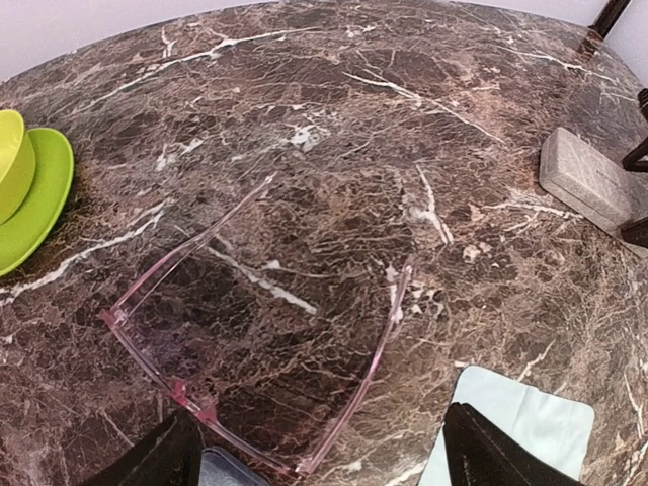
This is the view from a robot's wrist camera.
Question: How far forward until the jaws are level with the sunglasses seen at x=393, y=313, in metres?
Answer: 0.121 metres more.

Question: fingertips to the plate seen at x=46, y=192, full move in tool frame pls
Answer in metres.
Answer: In the end effector's own frame, reaching the plate seen at x=46, y=192 takes a move of 0.230 metres to the left, 0.033 metres up and 0.164 metres forward.

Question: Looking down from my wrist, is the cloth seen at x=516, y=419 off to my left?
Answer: no

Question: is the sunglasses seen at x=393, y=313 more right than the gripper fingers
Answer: yes

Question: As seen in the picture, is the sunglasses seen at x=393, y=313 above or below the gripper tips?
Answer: The sunglasses seen at x=393, y=313 appears above the gripper tips in the picture.

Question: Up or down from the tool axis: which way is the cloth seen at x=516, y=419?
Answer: In the gripper's frame, the vertical direction toward the cloth seen at x=516, y=419 is down.

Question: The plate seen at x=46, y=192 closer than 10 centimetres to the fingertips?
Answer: no

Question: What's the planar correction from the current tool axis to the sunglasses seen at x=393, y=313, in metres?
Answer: The gripper should go 0.048 metres to the right and 0.044 metres down.

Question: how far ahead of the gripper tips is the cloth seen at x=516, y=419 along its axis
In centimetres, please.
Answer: The cloth seen at x=516, y=419: 6.5 centimetres.

